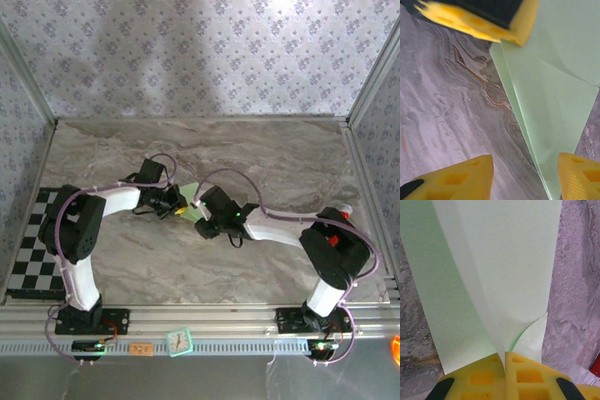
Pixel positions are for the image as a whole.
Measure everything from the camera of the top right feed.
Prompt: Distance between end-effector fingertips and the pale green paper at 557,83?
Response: I'd put it at 7.0 cm.

